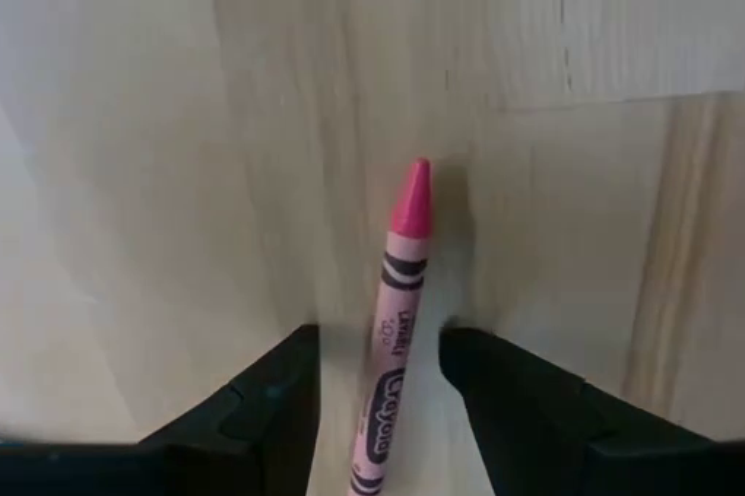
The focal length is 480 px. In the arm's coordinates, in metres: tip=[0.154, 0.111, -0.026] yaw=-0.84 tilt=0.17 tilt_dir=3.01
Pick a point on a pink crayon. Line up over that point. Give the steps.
Pink crayon: at (411, 231)
Spot straight below the gripper: (397, 348)
Offset right in the image ≈ 0.002 m
Offset up in the image ≈ 0.036 m
Image right, in the arm's axes = (cos(yaw), sin(yaw)) = (cos(-0.84), sin(-0.84)) = (0.667, -0.745)
Image up, in the arm's axes = (-sin(yaw), cos(yaw)) = (0.745, 0.667)
Move = offset right × image right + offset up × image up = 0.002 × (0.667, -0.745) + 0.036 × (0.745, 0.667) = (0.028, 0.023) m
Target = tip + move = (0.154, 0.111) + (0.028, 0.023) = (0.182, 0.134) m
Length of the move = √(0.028² + 0.023²) = 0.036 m
Lined up before the move (within 0.02 m)? 0.036 ≥ 0.02, so no
